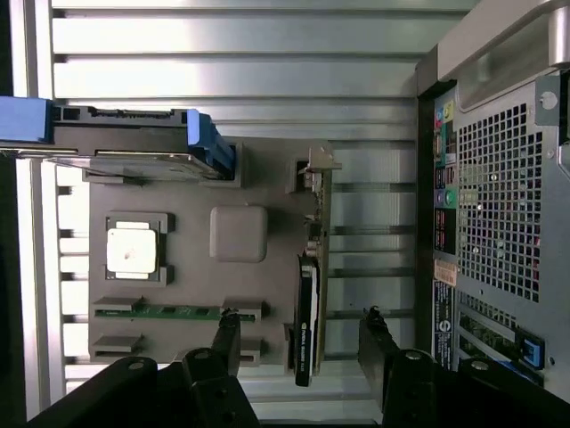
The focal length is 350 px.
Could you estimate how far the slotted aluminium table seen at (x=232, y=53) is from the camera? Approx. 32.0cm
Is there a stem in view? No
